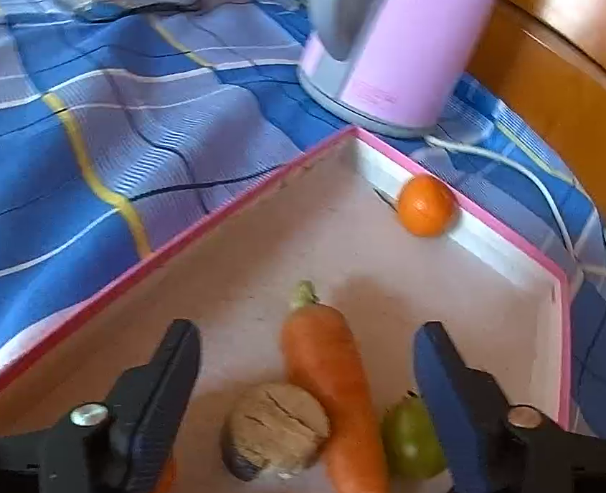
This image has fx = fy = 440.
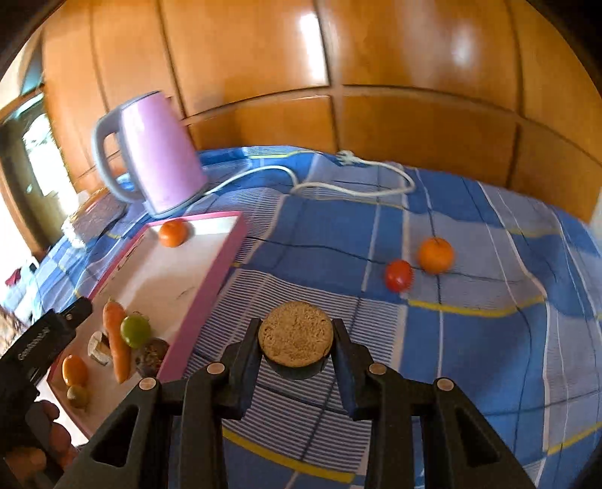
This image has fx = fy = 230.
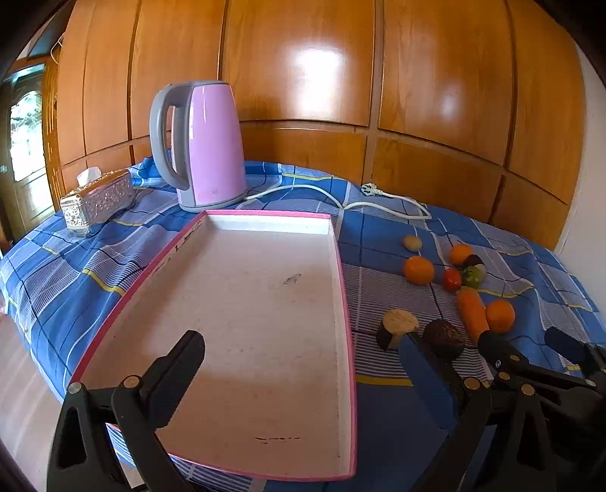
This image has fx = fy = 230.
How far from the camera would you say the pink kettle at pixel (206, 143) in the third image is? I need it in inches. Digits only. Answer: 12.9
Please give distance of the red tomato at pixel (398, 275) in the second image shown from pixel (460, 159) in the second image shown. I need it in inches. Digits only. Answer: 13.9
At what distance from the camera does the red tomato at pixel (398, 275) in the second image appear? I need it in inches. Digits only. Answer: 7.7
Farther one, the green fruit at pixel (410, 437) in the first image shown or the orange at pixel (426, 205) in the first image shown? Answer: orange
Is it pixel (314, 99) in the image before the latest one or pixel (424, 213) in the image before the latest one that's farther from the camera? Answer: pixel (314, 99) in the image before the latest one
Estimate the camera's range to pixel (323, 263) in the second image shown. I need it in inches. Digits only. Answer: 9.6
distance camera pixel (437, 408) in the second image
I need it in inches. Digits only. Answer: 2.1
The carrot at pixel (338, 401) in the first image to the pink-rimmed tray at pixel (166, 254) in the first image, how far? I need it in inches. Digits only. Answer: 3.3
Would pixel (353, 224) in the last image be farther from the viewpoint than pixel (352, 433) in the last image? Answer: yes
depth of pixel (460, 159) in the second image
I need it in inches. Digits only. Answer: 13.4
